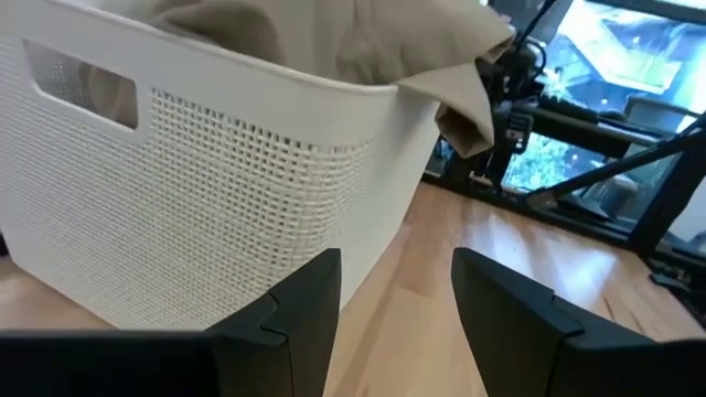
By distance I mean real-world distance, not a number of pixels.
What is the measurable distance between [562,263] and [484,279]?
59.0cm

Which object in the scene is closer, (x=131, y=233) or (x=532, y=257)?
(x=131, y=233)

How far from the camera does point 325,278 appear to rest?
0.081 metres

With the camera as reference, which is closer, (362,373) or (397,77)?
(397,77)

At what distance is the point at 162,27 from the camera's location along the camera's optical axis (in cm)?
14.5

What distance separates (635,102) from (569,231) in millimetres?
1686

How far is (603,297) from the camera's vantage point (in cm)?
50.8

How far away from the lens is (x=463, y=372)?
0.318 m

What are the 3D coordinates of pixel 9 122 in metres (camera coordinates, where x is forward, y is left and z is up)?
(0.213, 0.209, 0.048)

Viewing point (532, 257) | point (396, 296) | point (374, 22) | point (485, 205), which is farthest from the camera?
point (485, 205)

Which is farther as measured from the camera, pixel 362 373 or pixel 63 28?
pixel 362 373

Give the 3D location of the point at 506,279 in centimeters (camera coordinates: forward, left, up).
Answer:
(7.8, -3.3, -1.7)

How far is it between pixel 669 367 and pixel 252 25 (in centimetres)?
15.0

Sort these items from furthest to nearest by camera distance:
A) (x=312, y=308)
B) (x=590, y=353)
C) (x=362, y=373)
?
(x=362, y=373) > (x=312, y=308) > (x=590, y=353)

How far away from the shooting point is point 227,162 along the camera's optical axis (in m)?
0.163

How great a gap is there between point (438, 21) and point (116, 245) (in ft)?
0.783

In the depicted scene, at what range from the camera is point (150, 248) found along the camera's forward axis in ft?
0.692

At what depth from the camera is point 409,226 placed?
561mm

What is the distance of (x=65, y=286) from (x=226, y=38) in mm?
254

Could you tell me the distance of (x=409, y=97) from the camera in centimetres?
20.8

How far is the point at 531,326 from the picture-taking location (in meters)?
0.062

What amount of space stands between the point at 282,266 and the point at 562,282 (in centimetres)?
48.0

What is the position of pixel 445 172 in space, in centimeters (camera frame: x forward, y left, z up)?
(77.0, -19.1, 6.4)
